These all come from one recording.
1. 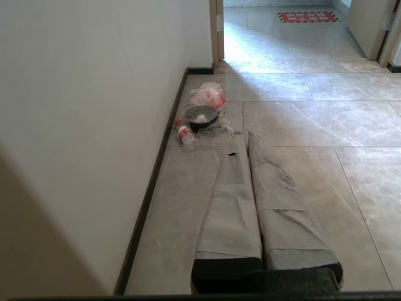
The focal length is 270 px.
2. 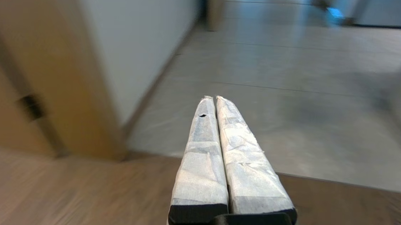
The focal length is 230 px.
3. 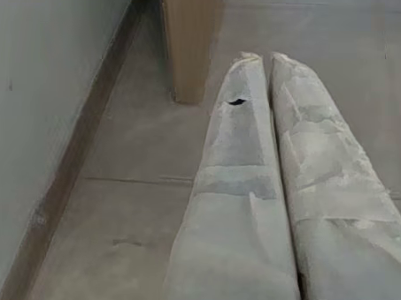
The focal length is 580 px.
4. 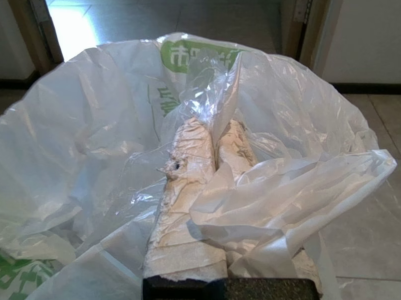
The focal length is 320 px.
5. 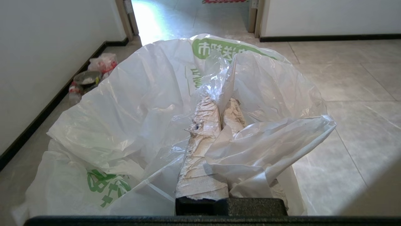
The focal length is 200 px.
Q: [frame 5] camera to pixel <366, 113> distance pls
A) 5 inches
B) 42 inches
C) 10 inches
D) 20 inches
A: B
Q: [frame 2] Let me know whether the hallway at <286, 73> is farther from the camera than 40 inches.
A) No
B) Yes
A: B
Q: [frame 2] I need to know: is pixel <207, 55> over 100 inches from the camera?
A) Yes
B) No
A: B
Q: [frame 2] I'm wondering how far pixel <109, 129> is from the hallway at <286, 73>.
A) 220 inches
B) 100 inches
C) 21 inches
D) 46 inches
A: D
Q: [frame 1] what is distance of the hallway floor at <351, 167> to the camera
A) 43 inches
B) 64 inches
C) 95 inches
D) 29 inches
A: A
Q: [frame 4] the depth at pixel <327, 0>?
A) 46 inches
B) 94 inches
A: A
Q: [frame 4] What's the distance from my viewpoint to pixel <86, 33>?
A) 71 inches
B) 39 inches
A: A
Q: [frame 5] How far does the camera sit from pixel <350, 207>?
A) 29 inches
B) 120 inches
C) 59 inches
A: A
